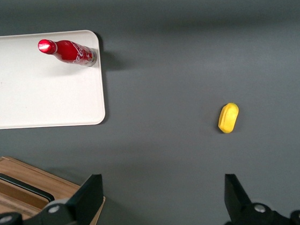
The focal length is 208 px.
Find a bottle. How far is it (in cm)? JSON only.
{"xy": [68, 51], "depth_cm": 45.7}
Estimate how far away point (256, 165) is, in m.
0.607
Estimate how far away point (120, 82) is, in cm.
59.4
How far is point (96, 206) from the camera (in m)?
0.131
